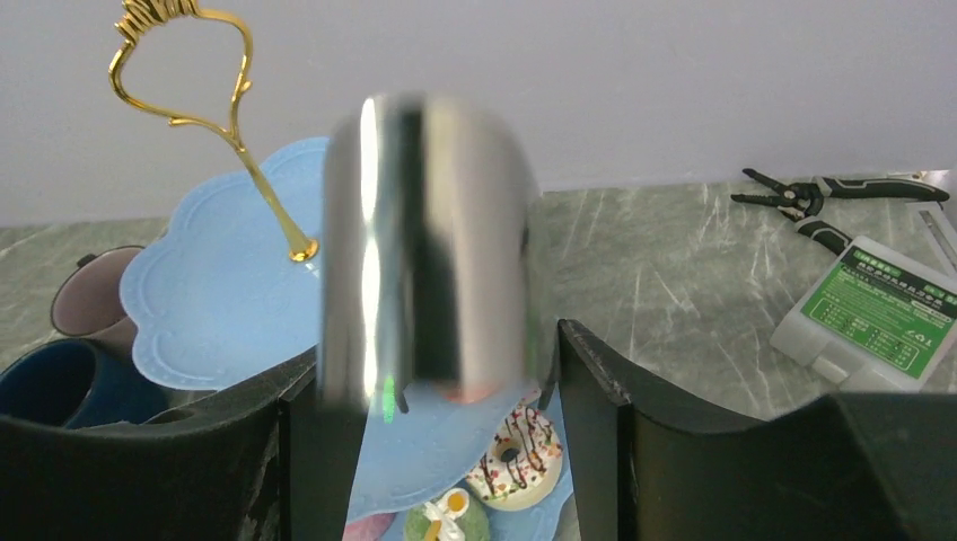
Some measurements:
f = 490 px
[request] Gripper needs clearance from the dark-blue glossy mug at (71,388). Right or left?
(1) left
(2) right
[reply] 2
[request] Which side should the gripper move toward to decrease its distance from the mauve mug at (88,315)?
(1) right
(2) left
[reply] 2
